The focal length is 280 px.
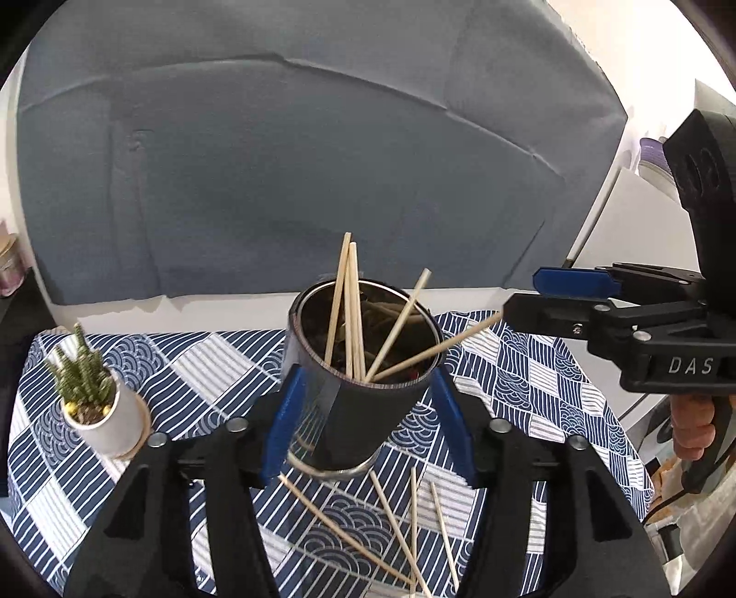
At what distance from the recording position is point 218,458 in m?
0.064

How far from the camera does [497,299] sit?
2.082 ft

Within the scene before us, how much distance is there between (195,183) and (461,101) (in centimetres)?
34.7

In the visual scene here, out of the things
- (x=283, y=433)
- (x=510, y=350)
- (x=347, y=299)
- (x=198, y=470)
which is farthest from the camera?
(x=510, y=350)

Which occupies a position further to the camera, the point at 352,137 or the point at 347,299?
the point at 352,137

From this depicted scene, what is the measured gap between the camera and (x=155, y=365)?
254mm

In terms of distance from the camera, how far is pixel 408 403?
0.567ft

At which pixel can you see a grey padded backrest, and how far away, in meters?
(321, 161), 0.300 meters

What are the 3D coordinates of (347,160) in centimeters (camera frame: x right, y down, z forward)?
(-2.3, -16.7, 31.0)

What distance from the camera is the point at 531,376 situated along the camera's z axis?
436 mm

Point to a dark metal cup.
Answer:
[363,391]

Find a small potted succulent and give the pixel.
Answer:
(99, 414)

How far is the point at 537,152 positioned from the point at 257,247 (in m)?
0.492

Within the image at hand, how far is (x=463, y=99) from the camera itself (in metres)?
0.292

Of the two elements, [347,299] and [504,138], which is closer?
[347,299]

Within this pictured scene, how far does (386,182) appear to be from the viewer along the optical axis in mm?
349

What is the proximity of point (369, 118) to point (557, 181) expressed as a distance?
43.4 cm

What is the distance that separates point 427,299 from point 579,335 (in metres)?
0.429

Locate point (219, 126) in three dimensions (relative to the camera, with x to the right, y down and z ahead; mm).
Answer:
(-155, -181, 226)

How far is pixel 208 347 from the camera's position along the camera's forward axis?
30.4cm
